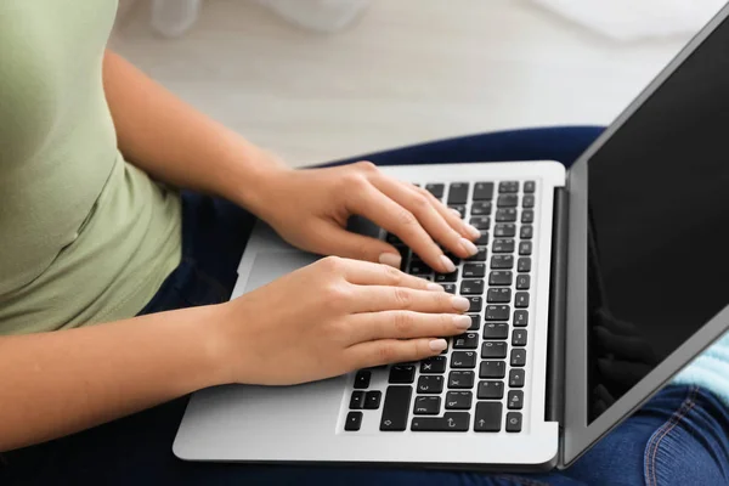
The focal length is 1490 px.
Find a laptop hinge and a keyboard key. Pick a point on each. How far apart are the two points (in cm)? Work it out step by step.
Laptop hinge: pixel (557, 309), depth ≈ 97.1 cm
Keyboard key: pixel (442, 423), depth ≈ 90.3 cm
Difference across the image ≈ 10.2 cm
Depth difference = 97.1 - 90.3 = 6.8 cm
Distance = √(difference across the image² + depth difference²) = √(10.2² + 6.8²) = 12.3 cm
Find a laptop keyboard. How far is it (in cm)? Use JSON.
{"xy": [490, 337], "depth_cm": 94.9}
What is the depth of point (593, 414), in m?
0.88
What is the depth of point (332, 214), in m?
1.02
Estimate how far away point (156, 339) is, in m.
0.92
